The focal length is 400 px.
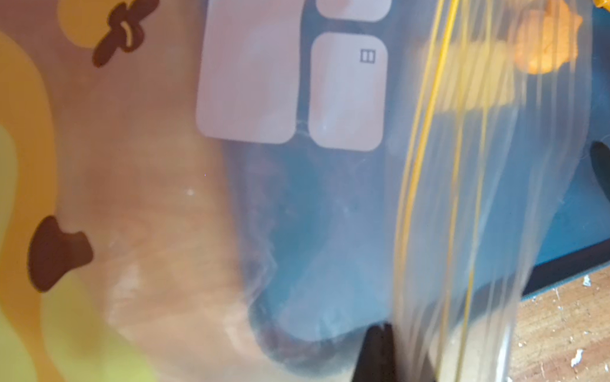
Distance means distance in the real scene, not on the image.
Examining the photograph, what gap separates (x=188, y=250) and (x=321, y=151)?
0.069m

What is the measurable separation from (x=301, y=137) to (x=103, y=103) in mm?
82

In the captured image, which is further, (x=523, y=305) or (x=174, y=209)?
(x=523, y=305)

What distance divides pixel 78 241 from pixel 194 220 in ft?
0.137

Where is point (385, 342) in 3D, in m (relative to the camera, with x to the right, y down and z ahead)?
(0.019, 0.031, 0.093)

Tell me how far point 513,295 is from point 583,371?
94mm

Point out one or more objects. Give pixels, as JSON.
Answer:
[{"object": "resealable bag", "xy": [255, 88]}]

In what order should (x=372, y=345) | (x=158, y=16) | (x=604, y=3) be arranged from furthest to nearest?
(x=604, y=3) → (x=158, y=16) → (x=372, y=345)

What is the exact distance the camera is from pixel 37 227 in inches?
7.37

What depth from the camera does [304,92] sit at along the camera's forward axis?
7.28 inches

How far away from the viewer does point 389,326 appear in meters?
0.098

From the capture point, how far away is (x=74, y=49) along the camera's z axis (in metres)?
0.183

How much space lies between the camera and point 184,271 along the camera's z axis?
0.197 meters

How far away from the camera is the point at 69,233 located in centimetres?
18.9

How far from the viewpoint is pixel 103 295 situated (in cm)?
19.3

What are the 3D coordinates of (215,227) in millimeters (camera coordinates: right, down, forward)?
(-37, 14, 197)

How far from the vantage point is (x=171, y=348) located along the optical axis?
199 millimetres

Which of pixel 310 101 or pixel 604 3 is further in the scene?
pixel 604 3
